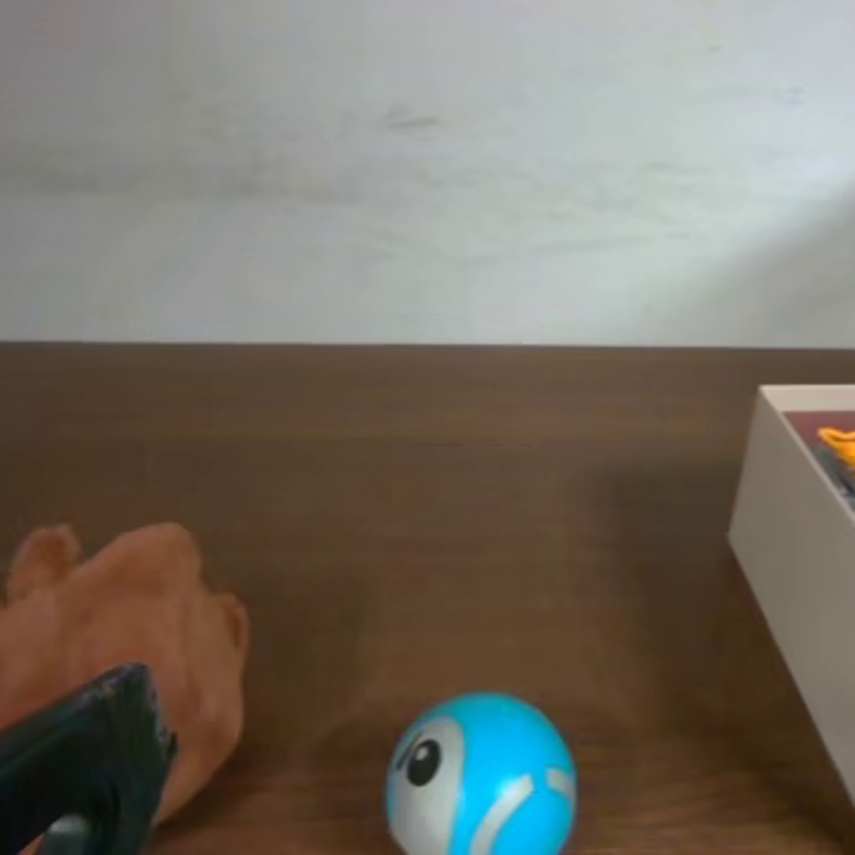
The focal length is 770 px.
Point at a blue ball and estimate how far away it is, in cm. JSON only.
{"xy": [483, 770], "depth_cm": 22.0}
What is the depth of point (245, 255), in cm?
56.9
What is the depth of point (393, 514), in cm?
41.9
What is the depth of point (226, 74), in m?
0.511
